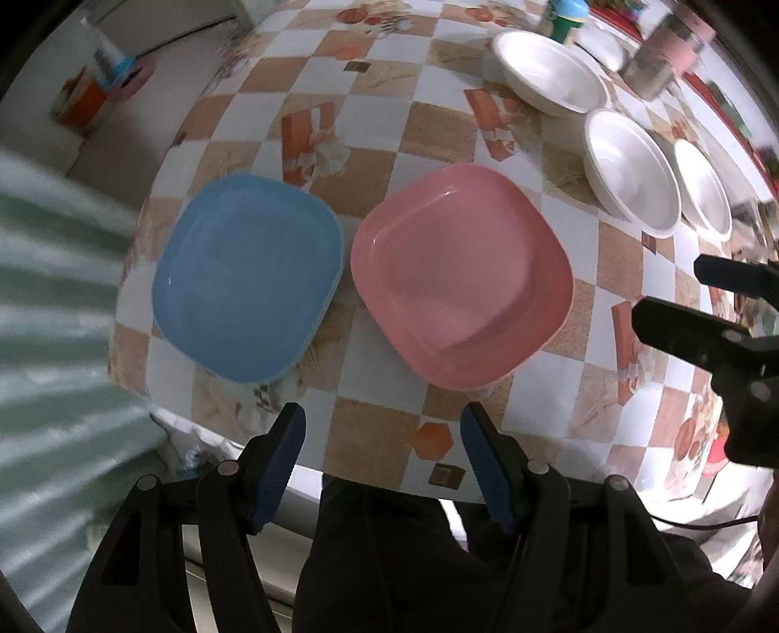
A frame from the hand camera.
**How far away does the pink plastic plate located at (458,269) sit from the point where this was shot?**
0.207 metres

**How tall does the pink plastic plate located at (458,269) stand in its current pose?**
0.023 metres

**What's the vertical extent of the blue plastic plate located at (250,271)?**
0.031 metres

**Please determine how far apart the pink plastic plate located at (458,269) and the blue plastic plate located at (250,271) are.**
0.154 metres

